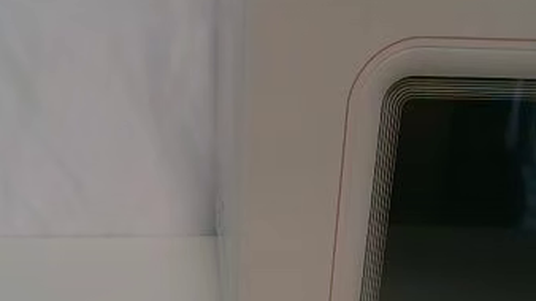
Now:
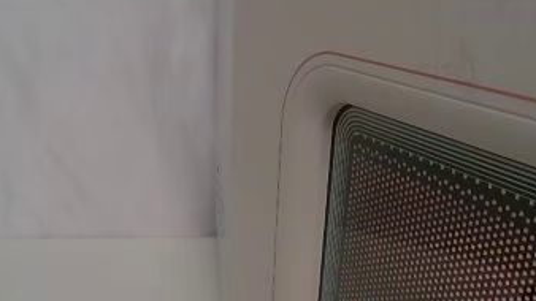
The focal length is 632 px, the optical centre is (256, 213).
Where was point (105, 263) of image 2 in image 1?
[105, 263]
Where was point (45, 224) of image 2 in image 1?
[44, 223]
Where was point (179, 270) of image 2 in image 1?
[180, 269]
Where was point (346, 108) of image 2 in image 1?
moved
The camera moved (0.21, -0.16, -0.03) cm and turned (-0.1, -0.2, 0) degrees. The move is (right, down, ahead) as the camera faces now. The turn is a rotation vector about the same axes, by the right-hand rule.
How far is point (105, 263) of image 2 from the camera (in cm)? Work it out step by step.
Match in image 1: (105, 263)
Lens distortion: small
Corrected for the turn = (105, 263) rotated by (0.1, 0.2, 0) degrees = (107, 262)
Parallax in x = 107 - 105 = 2 px, too small to triangulate
Depth ≈ 51.4 cm
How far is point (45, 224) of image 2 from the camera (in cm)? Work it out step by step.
Match in image 1: (44, 223)
Lens distortion: small
Corrected for the turn = (44, 223) rotated by (0.1, 0.2, 0) degrees = (46, 222)
Parallax in y = 222 - 224 = -2 px, too small to triangulate
Depth ≈ 56.2 cm
